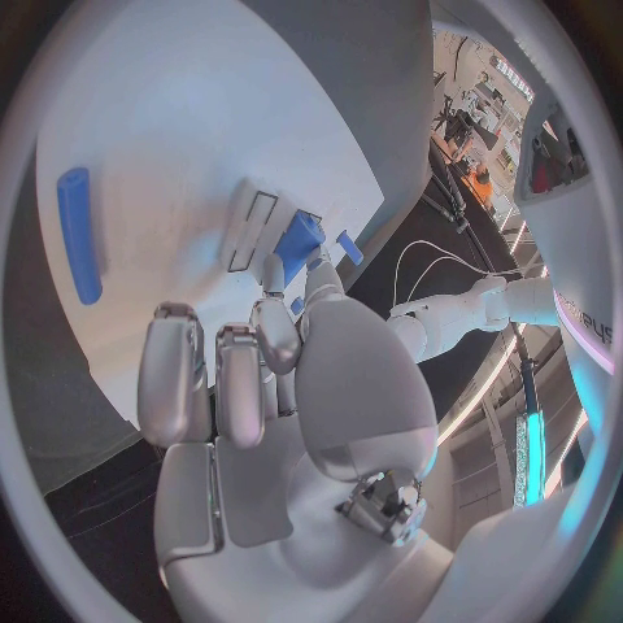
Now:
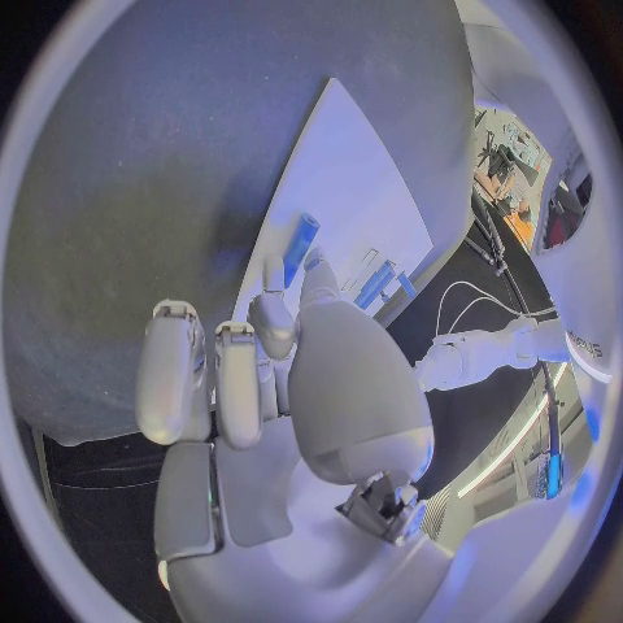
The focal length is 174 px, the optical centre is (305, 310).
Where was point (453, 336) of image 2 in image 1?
[414, 304]
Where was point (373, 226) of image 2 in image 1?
[259, 159]
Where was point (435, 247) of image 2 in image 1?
[388, 206]
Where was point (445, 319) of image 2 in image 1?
[403, 283]
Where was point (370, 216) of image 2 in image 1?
[245, 139]
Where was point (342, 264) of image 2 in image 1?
[216, 234]
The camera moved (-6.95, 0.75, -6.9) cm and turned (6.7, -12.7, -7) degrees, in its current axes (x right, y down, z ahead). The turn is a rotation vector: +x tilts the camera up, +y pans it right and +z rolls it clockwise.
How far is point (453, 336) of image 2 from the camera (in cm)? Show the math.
Match in image 1: (414, 304)
Lens distortion: too large to triangulate
Depth ~ 34.2 cm
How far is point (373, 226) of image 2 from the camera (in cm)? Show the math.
Match in image 1: (259, 159)
Lens distortion: too large to triangulate
Depth ~ 16.7 cm
